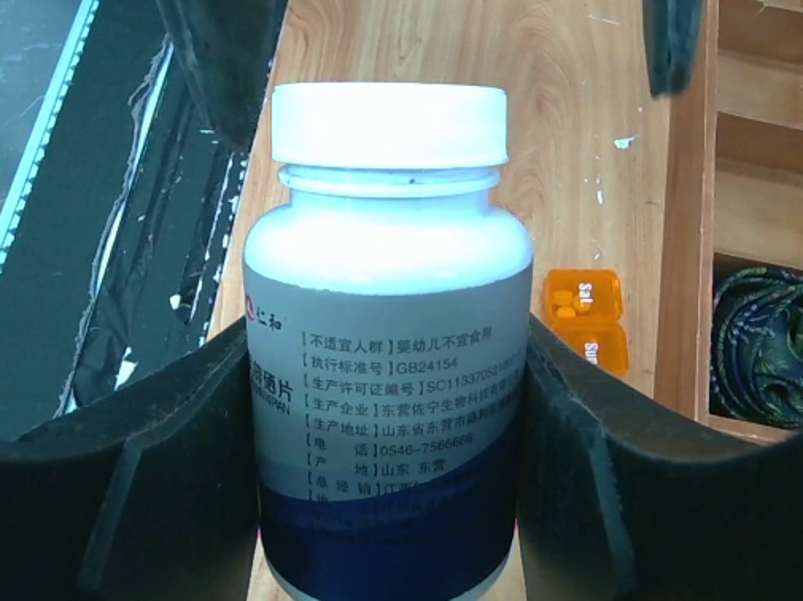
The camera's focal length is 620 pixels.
**how long the white cap in real life**
0.037m

**How much distance separates the camera from the bottle?**
0.088m

**Can the hand, opened 0.03m, get around the white cap? Answer yes or no.**
yes

**Give me the depth of the white cap.**
0.088m

